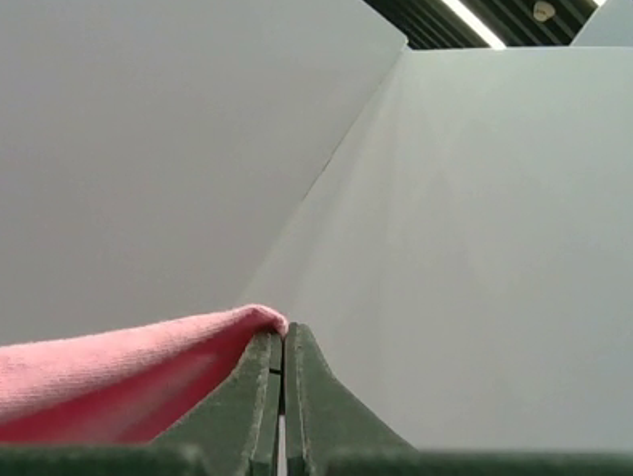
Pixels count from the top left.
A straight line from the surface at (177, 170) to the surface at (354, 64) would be 26.4 cm long.
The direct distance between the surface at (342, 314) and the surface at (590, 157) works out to 27.3 cm.
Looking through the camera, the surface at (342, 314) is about 61.7 cm away.
